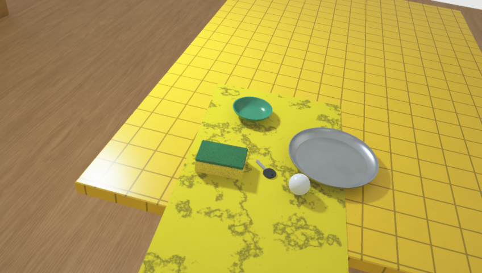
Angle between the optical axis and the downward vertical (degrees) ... 52
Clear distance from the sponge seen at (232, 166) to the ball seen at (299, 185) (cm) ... 8.8
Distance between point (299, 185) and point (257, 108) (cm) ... 28.3
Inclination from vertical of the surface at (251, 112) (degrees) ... 90
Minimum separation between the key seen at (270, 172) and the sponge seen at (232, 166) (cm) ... 2.0
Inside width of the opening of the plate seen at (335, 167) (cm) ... 18.3
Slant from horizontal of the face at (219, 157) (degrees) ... 0
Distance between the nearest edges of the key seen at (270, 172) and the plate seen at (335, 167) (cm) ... 3.9
